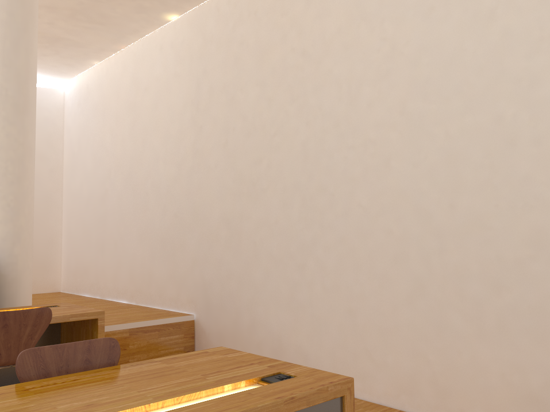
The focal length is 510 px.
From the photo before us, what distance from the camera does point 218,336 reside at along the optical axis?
4.69m

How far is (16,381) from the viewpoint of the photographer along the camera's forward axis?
386cm

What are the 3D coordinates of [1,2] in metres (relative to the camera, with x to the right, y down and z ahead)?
(-2.39, -1.78, 4.44)

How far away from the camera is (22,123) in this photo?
14.6 ft

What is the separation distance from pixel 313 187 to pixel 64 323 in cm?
225

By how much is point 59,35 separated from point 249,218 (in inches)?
140

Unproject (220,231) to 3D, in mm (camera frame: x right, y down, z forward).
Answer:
(-500, 237, 4722)

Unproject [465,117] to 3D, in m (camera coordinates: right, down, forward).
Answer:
(1.11, -0.52, 2.96)

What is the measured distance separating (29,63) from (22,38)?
0.22m

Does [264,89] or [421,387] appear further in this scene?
[264,89]

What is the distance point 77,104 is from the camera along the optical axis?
7.50m

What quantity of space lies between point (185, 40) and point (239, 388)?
4373mm

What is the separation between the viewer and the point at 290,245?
13.2 ft

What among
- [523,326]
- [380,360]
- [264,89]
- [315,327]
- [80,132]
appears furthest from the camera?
[80,132]

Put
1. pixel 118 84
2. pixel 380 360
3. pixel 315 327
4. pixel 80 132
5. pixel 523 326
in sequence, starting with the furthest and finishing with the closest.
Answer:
pixel 80 132, pixel 118 84, pixel 315 327, pixel 380 360, pixel 523 326

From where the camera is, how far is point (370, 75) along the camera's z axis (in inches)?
137

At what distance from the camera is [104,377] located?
179 centimetres

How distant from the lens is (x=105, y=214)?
663cm

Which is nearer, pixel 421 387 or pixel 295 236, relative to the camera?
pixel 421 387

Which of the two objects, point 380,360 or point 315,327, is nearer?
point 380,360

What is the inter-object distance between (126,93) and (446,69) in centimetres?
436

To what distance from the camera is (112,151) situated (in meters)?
6.54

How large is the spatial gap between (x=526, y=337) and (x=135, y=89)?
504 cm
